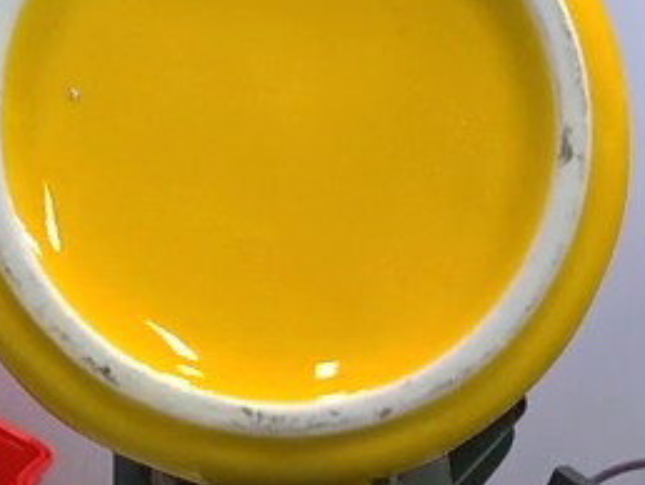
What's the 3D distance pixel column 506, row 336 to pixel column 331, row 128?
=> 1.2 inches
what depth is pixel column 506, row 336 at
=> 4.2 inches
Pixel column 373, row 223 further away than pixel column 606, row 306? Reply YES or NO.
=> NO
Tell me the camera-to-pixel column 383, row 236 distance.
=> 4.2 inches
